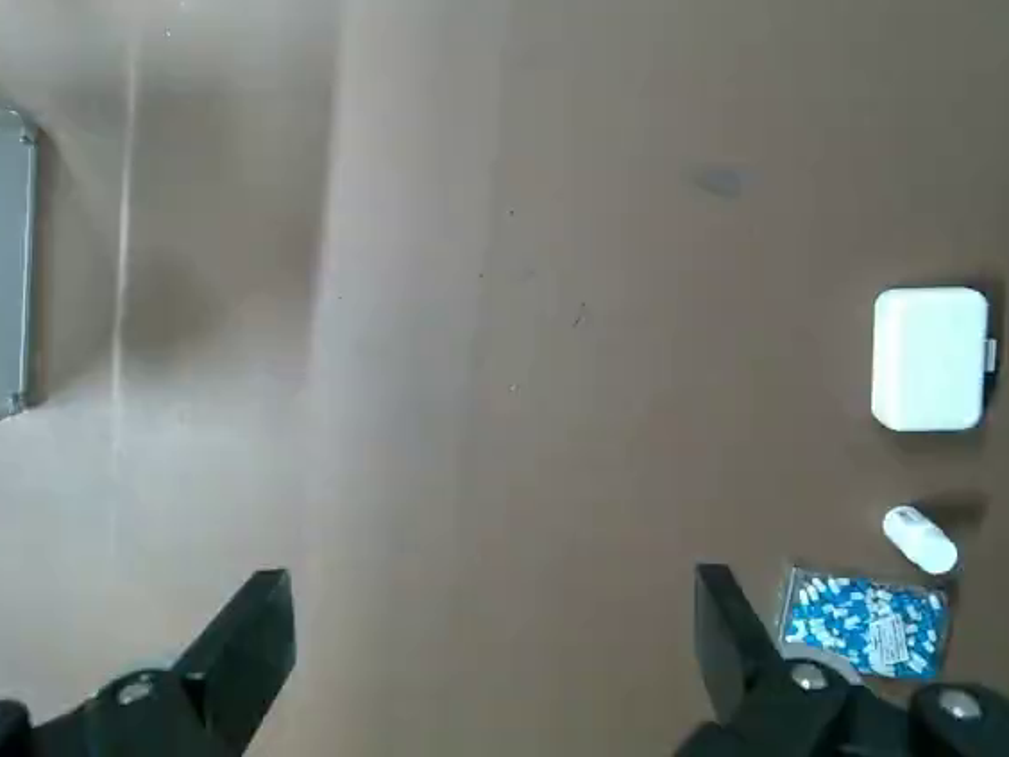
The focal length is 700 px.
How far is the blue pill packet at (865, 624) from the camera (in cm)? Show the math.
Actual span ≈ 14.0 cm
Edges: (781, 611), (947, 638)
Apparent span = sqrt((947 - 781)^2 + (638 - 611)^2) = 168 px
Distance from the camera = focal length * actual span / apparent span = 700 * 14.0 / 168 = 58.3 cm
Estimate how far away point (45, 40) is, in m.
0.538
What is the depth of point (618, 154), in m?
0.534
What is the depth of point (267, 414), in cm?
57.8
